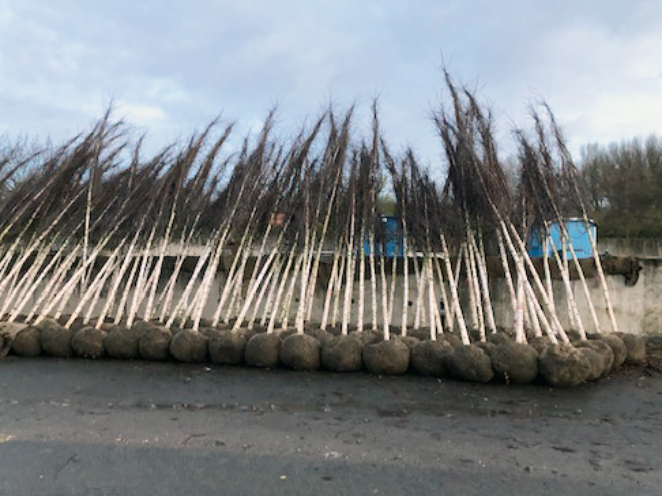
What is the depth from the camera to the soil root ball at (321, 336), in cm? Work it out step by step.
Edge pixels: (308, 329), (326, 343)
True size across the view ≈ 31.2 cm
Size in pixels = √((326 − 308)² + (343 − 329)²) = 23 px
Focal length ≈ 630 px
Depth = focal length × true size / size in pixels = 630 × 31.2 / 23 = 854.6 cm
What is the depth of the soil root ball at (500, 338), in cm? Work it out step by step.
Edge pixels: (486, 340), (513, 337)
True size across the view ≈ 35.2 cm
Size in pixels = √((513 − 486)² + (340 − 337)²) = 27 px
Depth = focal length × true size / size in pixels = 630 × 35.2 / 27 = 821.3 cm
